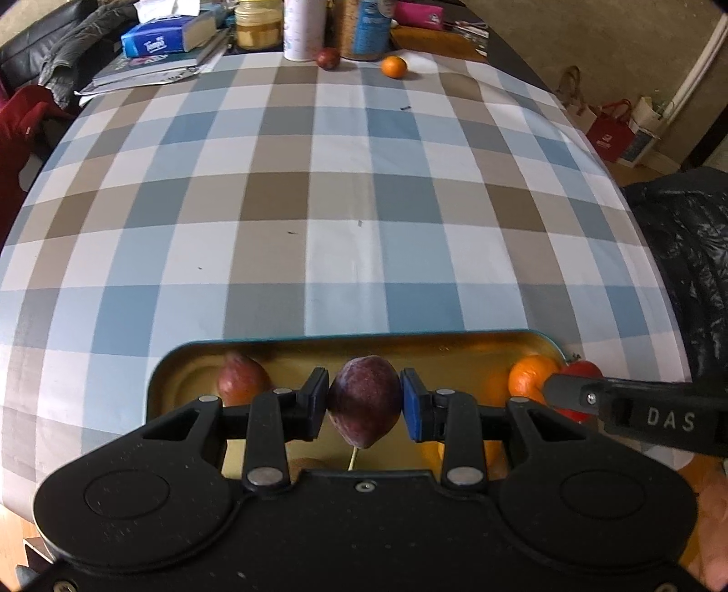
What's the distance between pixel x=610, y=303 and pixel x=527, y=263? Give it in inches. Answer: 4.7 in
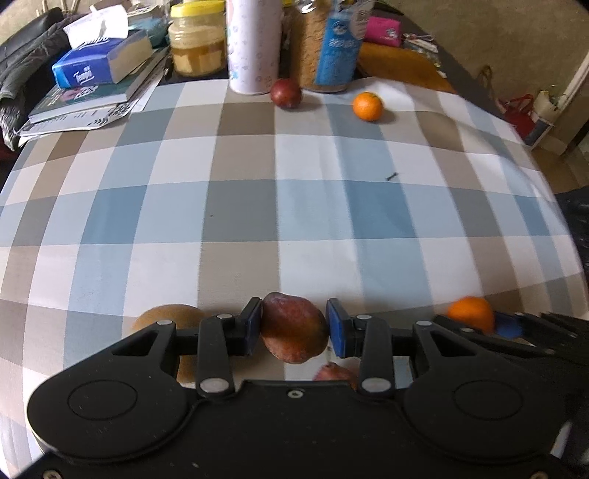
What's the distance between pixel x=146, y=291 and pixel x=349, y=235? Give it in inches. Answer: 6.9 in
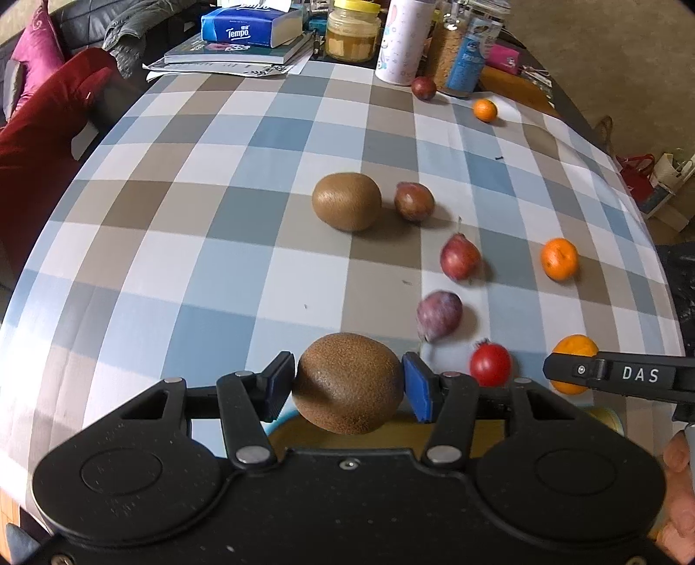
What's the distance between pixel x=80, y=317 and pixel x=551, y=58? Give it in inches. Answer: 76.8 in
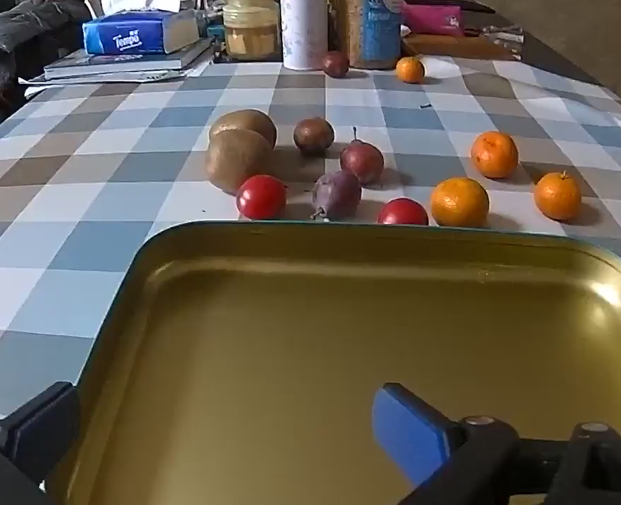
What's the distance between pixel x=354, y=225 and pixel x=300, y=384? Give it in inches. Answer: 4.1 in
